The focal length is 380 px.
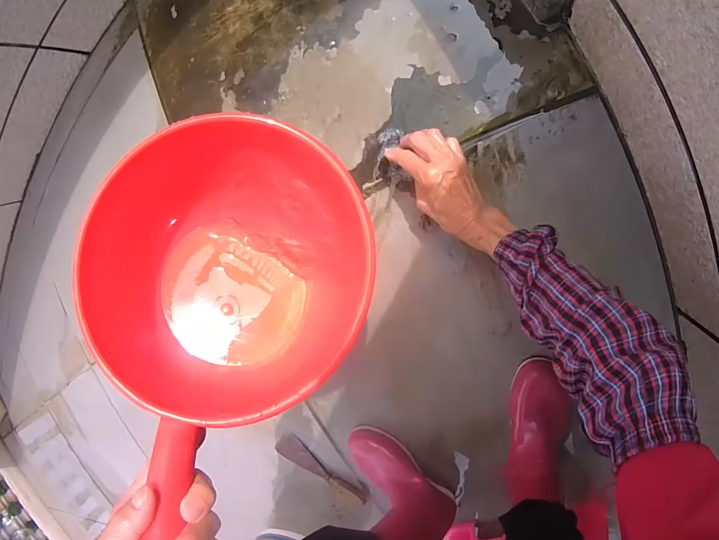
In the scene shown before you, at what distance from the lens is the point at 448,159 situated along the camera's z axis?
370mm

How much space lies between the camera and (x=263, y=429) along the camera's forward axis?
62.5 centimetres

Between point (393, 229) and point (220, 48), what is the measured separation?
386mm

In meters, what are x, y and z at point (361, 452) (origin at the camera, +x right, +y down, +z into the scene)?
(-0.002, 0.279, 0.536)

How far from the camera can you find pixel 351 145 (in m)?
0.474

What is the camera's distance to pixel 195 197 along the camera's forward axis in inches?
11.70

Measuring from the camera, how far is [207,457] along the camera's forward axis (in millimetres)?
663

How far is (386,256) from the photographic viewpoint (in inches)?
19.65

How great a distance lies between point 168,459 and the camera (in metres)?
0.175

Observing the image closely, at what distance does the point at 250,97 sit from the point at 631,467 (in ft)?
1.940

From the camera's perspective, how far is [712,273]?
26.5 cm

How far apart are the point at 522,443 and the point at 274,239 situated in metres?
0.395

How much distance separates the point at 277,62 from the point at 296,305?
13.98 inches

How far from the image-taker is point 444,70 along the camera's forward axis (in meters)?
0.416

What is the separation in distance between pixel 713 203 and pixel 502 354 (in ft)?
1.091

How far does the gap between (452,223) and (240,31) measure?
16.73 inches

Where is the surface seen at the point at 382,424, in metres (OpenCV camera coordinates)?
(0.033, 0.240, 0.554)

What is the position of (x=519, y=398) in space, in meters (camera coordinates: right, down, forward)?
(0.211, 0.171, 0.451)
